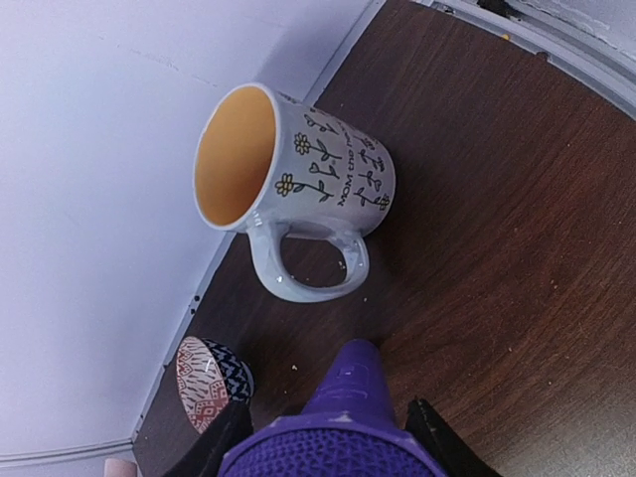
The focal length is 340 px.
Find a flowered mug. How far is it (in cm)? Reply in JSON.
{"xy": [298, 179], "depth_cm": 16.8}
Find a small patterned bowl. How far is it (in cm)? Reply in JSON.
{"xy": [211, 383], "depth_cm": 36.2}
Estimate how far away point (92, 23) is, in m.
0.175
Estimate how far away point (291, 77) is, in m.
0.312
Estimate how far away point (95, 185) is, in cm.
27.0
